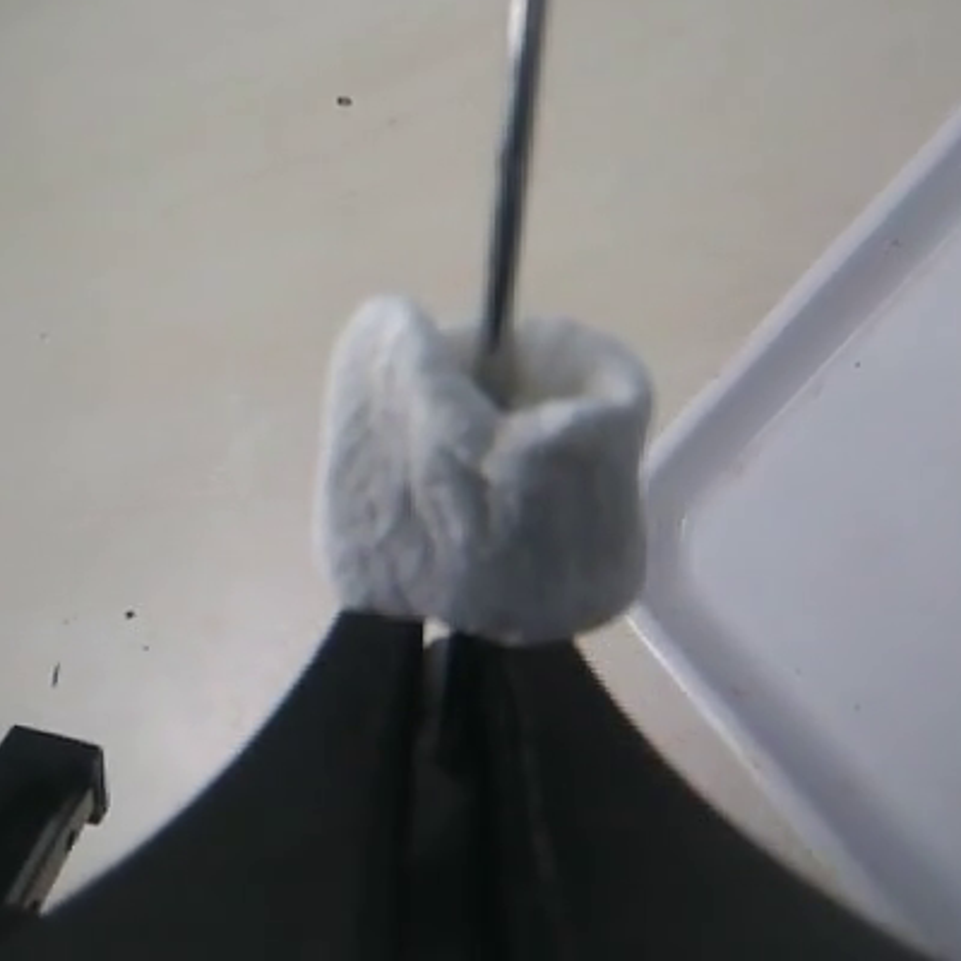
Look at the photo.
What is the fingertip distance to the white tray at 940,510, in inches? 7 inches
